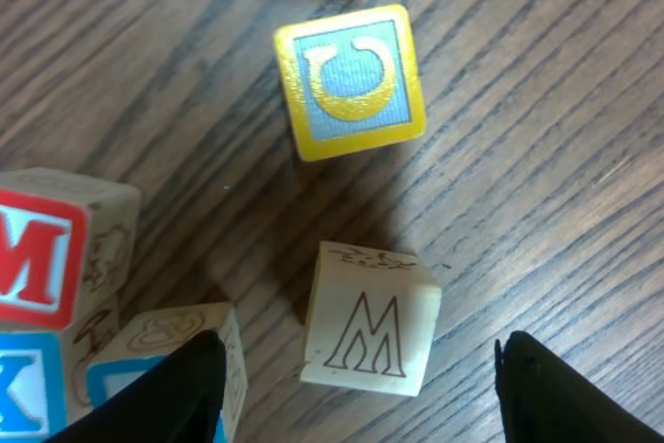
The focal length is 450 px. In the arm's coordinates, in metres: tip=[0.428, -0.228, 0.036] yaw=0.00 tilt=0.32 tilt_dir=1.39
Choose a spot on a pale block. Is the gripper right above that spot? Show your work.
Pale block: pixel (375, 297)
Going straight down, the gripper lands at: (350, 332)
Gap right in the picture ≈ 0.006 m
Gap up in the picture ≈ 0.008 m
Picture right, in the arm's axes = (cos(yaw), sin(yaw)) = (cos(0.00), sin(0.00)) = (1.000, 0.000)
Picture up, in the arm's axes = (-sin(yaw), cos(yaw)) = (0.000, 1.000)
Move = gap right × picture right + gap up × picture up = 0.006 × (1.000, 0.000) + 0.008 × (0.000, 1.000) = (0.006, 0.008) m
Goal = tip + move = (0.428, -0.228) + (0.006, 0.008) = (0.434, -0.220) m
Distance to move = √(0.006² + 0.008²) = 0.010 m
Lined up (within 0.02 m)? 0.010 < 0.02, so yes
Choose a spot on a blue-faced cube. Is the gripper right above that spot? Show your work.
Blue-faced cube: pixel (347, 52)
Going straight down, the gripper lands at: (350, 332)
Gap right in the picture ≈ -0.001 m
Gap up in the picture ≈ 0.064 m
Picture right, in the arm's axes = (cos(yaw), sin(yaw)) = (cos(0.00), sin(0.00)) = (1.000, 0.000)
Picture up, in the arm's axes = (-sin(yaw), cos(yaw)) = (0.000, 1.000)
Move = gap right × picture right + gap up × picture up = -0.001 × (1.000, 0.000) + 0.064 × (0.000, 1.000) = (-0.001, 0.064) m
Goal = tip + move = (0.428, -0.228) + (-0.001, 0.064) = (0.427, -0.164) m
Distance to move = √((-0.001)² + 0.064²) = 0.064 m
Lined up (within 0.02 m)? 0.064 ≥ 0.02, so no
